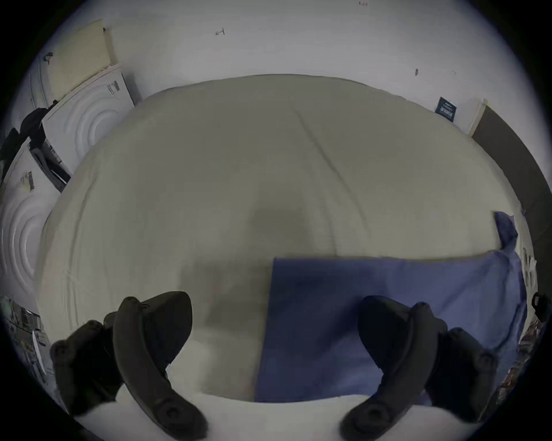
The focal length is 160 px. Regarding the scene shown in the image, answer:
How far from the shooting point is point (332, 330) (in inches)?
3.66

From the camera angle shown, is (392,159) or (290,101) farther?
(290,101)

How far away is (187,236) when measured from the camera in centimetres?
12.9

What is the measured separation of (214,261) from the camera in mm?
117

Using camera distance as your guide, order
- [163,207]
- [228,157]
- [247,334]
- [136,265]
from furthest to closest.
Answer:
[228,157], [163,207], [136,265], [247,334]

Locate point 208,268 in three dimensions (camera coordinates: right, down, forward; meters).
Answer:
(-0.051, 0.036, 0.115)

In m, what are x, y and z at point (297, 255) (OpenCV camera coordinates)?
(0.016, 0.025, 0.118)

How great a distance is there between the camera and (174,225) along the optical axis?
0.134 metres

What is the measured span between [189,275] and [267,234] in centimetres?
7.1

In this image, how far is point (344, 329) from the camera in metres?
0.092

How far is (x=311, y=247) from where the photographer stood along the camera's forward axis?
120mm

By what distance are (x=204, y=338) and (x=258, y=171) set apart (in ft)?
0.515

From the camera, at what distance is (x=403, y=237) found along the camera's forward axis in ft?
0.397

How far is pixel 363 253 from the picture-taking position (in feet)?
0.380

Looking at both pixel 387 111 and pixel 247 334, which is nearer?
pixel 247 334

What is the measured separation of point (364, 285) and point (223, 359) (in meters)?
0.114

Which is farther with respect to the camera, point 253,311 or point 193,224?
point 193,224

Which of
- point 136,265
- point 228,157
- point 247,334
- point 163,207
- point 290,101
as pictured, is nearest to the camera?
point 247,334

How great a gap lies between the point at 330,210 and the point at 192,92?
658mm

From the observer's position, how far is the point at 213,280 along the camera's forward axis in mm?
110

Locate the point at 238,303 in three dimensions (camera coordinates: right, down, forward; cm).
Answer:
(-2.6, 5.7, 10.2)

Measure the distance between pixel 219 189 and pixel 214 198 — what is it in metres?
0.012
